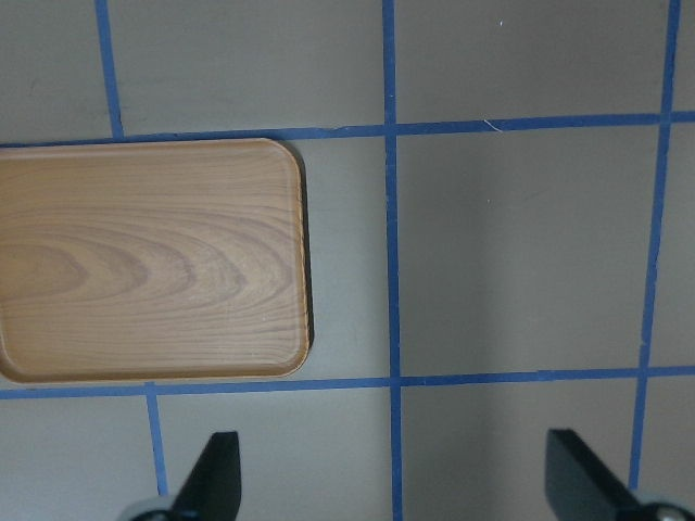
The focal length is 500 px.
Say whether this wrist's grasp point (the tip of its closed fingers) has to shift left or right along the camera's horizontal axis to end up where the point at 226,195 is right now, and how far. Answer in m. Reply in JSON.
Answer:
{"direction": "left", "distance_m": 0.125}

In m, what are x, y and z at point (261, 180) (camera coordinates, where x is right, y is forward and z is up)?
(-0.081, 0.455, 0.074)

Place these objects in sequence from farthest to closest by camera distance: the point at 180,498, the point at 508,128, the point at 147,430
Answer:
the point at 147,430, the point at 508,128, the point at 180,498

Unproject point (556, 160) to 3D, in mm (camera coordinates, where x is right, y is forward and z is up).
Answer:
(185, 451, 92)

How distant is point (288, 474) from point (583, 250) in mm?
366

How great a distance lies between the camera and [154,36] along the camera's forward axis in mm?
432

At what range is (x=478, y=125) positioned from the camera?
1.462 feet

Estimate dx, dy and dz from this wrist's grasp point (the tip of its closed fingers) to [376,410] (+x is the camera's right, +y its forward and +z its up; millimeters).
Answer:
(13, 343, -91)

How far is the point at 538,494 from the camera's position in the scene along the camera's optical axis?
1.709 ft

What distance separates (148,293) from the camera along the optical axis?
1.569ft

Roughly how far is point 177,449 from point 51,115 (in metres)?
0.34

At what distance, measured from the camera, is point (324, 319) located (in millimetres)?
483

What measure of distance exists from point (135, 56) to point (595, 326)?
487 millimetres

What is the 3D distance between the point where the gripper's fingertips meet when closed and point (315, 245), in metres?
0.32

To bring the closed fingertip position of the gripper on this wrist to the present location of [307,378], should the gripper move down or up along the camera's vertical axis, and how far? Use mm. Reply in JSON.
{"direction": "down", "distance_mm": 57}

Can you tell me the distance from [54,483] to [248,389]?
233mm

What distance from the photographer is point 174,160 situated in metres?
0.45

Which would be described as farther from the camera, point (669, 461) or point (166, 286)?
point (669, 461)

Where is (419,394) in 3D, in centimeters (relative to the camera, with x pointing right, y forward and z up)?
(6.9, 49.9, -13.1)

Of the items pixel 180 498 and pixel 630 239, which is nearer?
pixel 180 498

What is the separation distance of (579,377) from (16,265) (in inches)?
21.64

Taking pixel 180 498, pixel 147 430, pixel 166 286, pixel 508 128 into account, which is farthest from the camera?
pixel 147 430

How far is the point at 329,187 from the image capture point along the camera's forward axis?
0.46m

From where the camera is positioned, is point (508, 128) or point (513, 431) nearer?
point (508, 128)

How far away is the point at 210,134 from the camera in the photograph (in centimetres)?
44.9

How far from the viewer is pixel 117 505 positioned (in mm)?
527

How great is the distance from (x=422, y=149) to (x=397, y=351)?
0.19m
